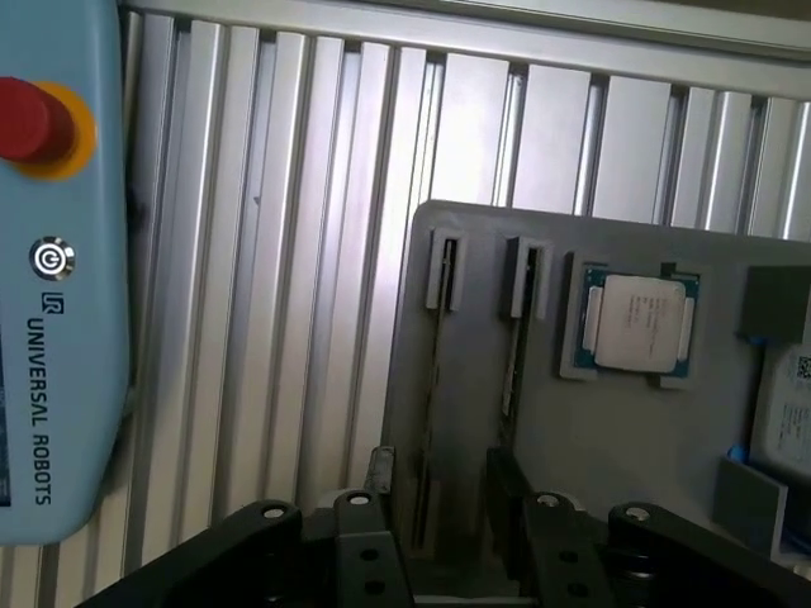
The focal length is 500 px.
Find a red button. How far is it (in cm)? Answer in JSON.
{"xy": [38, 129], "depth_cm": 17.5}
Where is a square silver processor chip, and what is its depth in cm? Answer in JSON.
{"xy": [640, 317], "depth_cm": 22.3}
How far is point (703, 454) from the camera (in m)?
0.241
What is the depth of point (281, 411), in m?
0.244
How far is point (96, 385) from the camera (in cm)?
20.5
